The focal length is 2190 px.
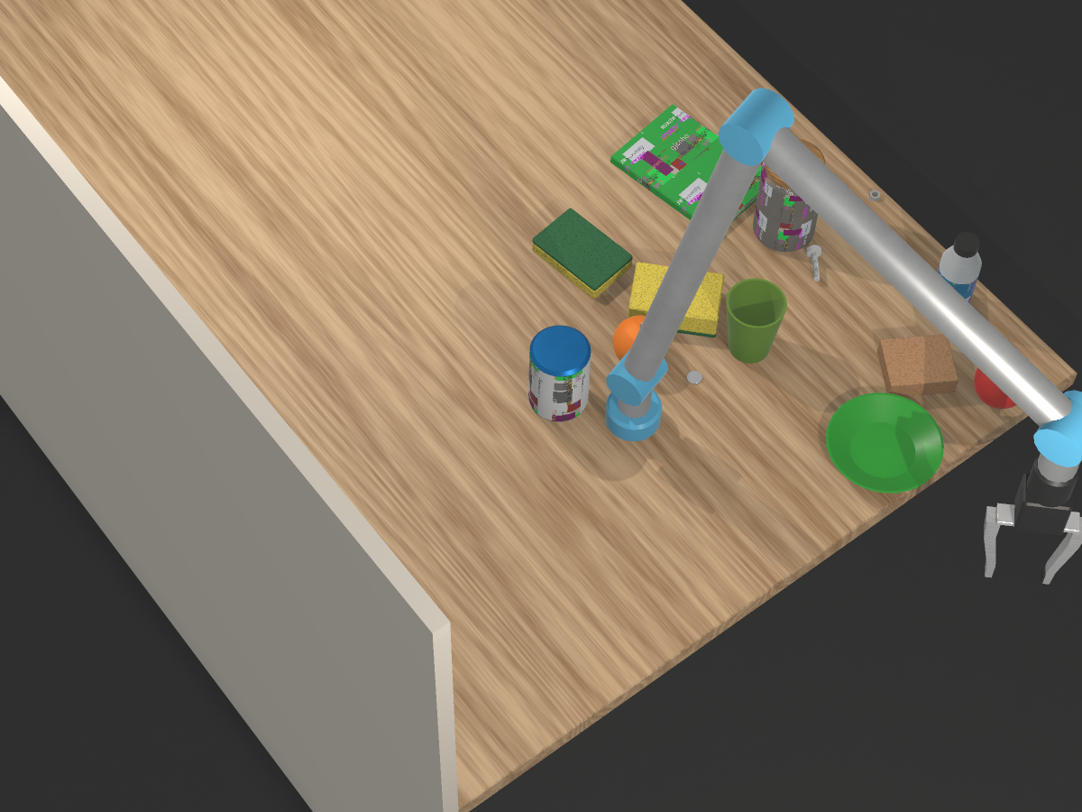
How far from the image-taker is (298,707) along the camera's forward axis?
2742 millimetres

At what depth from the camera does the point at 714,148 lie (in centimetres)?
291.7

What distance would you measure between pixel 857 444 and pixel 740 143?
671 millimetres

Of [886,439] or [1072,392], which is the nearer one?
[1072,392]

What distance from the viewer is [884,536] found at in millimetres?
3320

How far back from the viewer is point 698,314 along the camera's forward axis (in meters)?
2.738

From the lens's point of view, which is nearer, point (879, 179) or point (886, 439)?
point (886, 439)

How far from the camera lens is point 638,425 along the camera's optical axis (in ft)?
8.714

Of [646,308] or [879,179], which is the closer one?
[646,308]

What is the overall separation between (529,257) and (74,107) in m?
0.662

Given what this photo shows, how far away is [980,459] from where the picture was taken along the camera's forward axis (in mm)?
3395

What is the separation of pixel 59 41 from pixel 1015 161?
1.629 m

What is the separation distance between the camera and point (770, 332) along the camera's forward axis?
8.801 feet

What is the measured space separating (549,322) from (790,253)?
33.2cm

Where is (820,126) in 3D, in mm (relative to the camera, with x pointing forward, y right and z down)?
(3748, 480, -478)

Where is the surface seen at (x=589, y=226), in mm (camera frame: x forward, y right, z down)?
(2830, 62, -233)

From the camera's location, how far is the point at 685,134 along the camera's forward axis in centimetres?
292.9
